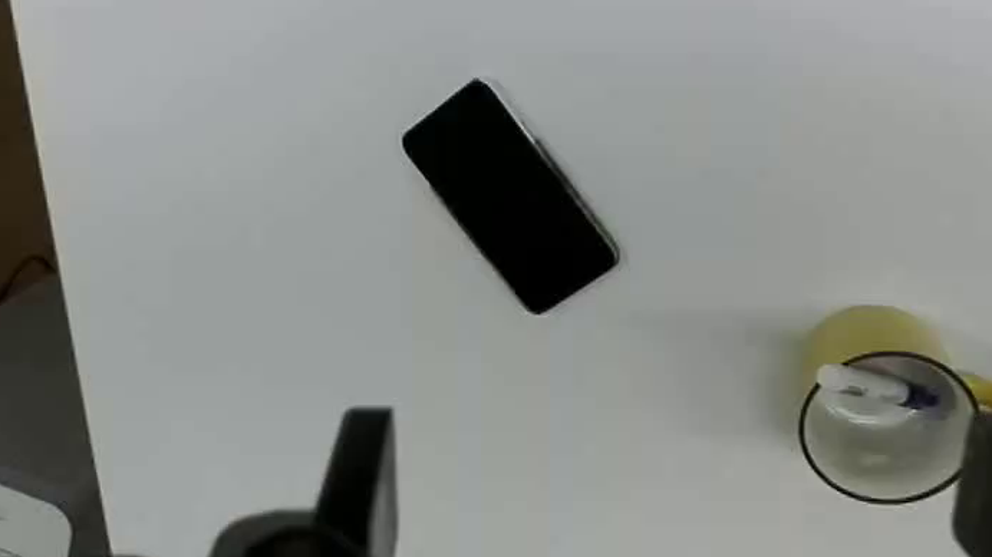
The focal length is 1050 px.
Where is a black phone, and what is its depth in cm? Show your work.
Position in the image: (503, 190)
Endpoints: (438, 106), (581, 289)
Size in the image = √((581 - 438)² + (289 - 106)²) = 232 px
Actual size ≈ 14.8 cm
Depth = focal length × actual size / size in the image = 1050 × 14.8 / 232 = 67.0 cm
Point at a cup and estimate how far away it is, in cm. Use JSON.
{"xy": [886, 451], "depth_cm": 64.1}
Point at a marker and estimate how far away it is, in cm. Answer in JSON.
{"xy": [860, 384], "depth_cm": 58.3}
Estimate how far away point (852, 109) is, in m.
0.612
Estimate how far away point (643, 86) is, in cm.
63.2
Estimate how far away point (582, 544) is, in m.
0.769
